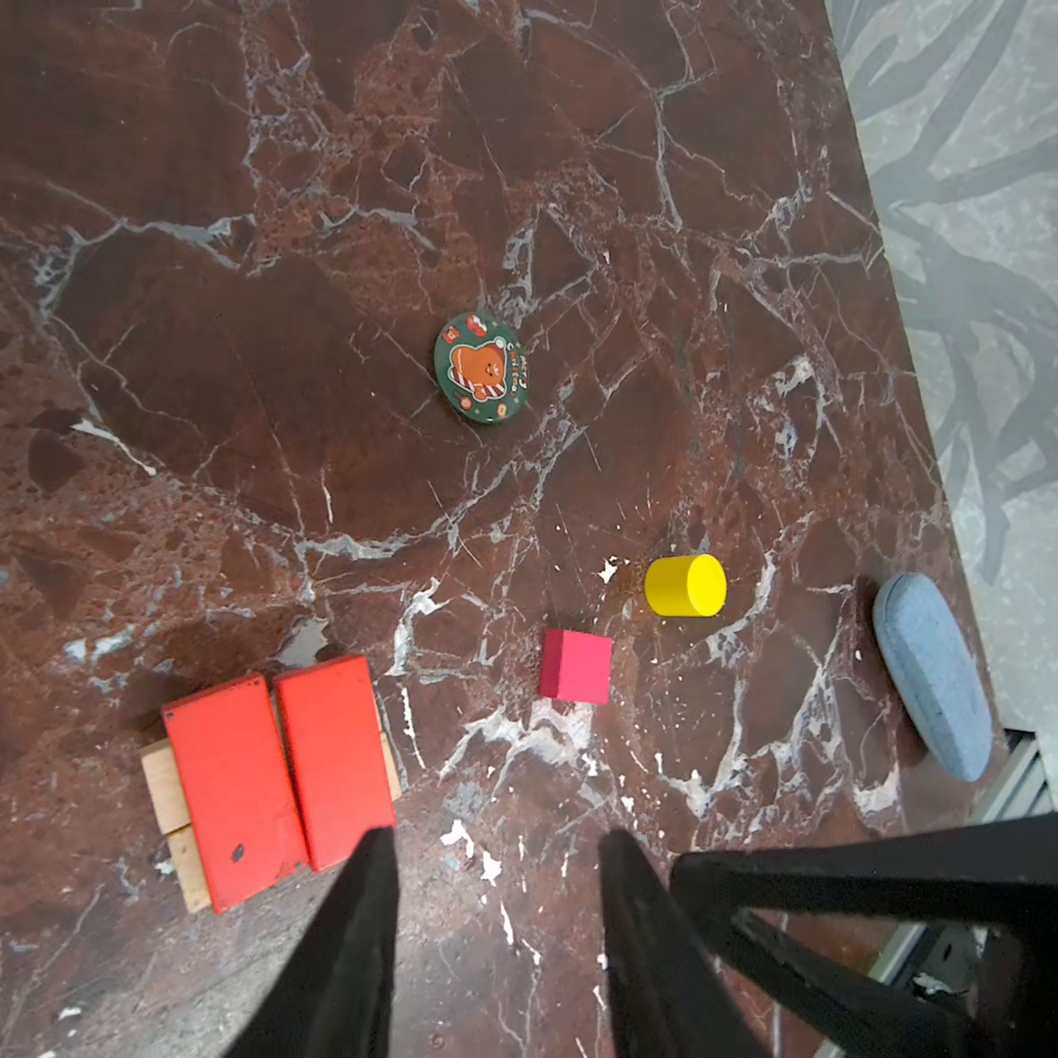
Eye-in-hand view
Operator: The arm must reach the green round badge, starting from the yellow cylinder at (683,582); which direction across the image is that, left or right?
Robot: left
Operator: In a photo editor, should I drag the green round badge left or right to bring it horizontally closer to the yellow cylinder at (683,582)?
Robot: right
